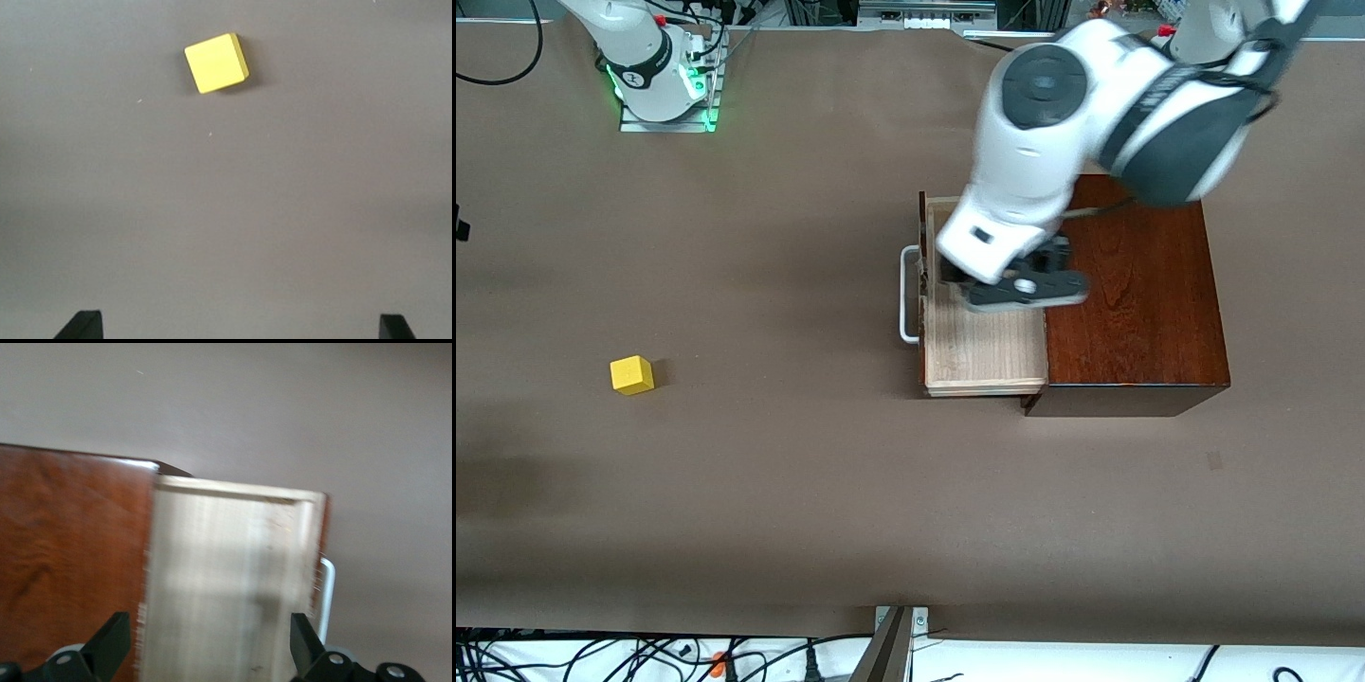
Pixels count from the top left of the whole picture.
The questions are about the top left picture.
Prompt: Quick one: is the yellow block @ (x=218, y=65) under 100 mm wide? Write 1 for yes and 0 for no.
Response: 1

